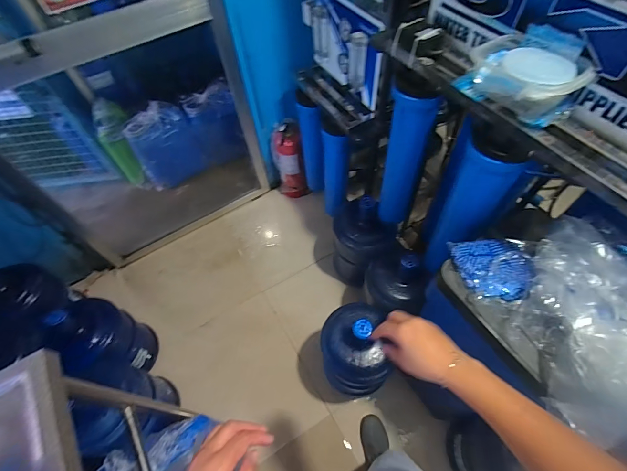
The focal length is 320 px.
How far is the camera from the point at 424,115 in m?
0.767

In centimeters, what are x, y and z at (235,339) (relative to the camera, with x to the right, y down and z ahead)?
(-35.3, 47.2, 146.3)

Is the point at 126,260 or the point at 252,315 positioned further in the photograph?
the point at 126,260

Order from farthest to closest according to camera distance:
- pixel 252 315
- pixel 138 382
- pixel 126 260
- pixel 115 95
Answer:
pixel 115 95 > pixel 126 260 > pixel 252 315 > pixel 138 382

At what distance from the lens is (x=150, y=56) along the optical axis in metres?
1.823

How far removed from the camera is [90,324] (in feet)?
3.605

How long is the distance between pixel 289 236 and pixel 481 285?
1.169 m

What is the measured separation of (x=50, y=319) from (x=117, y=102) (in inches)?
56.93

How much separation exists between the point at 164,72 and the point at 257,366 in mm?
1735

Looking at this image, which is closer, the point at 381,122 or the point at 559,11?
the point at 559,11

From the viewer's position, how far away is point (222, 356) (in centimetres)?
143.0

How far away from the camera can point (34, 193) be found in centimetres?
130.7

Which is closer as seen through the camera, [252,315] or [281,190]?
[252,315]

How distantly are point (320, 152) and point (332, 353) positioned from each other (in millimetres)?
773

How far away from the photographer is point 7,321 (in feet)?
3.814

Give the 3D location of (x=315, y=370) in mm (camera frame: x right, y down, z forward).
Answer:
(9, 571, 1362)

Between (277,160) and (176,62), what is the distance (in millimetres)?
932

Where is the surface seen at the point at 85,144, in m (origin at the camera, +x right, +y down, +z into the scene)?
(-1.289, -0.513, 1.815)

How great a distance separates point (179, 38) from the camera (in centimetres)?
179.9

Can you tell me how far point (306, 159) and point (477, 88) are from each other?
0.988 metres

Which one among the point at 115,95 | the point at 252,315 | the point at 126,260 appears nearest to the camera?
the point at 252,315

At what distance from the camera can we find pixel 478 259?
671 mm

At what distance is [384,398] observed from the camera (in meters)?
1.979
